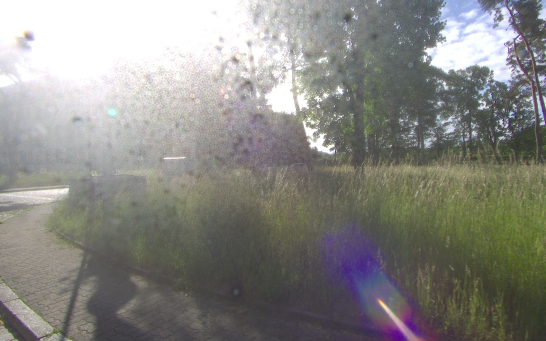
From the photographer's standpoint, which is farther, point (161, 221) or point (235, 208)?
point (161, 221)

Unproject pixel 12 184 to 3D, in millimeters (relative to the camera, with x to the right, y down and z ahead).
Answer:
(-18764, 965, 25300)

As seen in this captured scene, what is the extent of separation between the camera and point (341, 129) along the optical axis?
65.7 feet

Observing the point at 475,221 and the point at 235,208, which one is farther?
the point at 235,208

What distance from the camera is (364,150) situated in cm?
1820

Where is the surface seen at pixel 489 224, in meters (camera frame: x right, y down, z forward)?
(2.18, 0.53, 3.32)

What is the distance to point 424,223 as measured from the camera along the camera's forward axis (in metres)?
3.51

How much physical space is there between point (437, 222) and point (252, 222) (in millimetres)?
2632

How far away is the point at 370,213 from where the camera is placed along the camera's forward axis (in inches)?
166

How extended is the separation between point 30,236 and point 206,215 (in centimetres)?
479

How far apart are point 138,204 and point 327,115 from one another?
43.4ft

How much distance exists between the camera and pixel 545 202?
138 inches

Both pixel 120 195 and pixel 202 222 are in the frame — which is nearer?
pixel 202 222

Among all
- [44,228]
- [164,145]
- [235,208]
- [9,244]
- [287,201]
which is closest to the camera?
[287,201]

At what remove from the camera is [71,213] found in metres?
8.38

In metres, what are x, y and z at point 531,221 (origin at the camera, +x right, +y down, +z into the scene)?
(2.51, 0.47, 3.20)

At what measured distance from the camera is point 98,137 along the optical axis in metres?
48.5

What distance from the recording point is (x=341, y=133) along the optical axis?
20.8 meters

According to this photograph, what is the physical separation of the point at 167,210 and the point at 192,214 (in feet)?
2.28

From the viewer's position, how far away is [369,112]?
19792mm

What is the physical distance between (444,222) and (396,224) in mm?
777

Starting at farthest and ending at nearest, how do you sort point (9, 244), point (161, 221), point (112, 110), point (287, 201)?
point (112, 110) > point (9, 244) > point (161, 221) > point (287, 201)

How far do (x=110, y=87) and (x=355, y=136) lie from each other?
12539 millimetres
